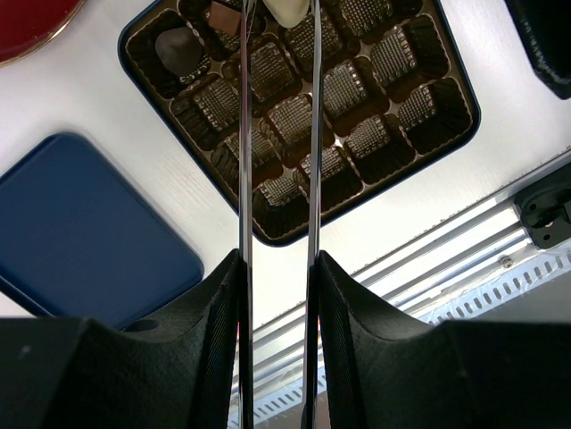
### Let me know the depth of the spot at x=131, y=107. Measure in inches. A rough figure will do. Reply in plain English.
Along the camera's viewing axis, the spot at x=131, y=107 is 11 inches out.

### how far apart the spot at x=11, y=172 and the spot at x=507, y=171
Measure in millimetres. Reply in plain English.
The 3D distance between the spot at x=11, y=172 and the spot at x=507, y=171 comes to 441 millimetres.

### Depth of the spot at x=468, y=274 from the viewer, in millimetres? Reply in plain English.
Looking through the camera, the spot at x=468, y=274 is about 364 millimetres away.

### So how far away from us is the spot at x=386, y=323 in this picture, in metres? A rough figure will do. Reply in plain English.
In this image, the depth of the spot at x=386, y=323 is roughly 0.07 metres.

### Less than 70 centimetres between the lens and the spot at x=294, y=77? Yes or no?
Yes.

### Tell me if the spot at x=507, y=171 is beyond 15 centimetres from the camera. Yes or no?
Yes.

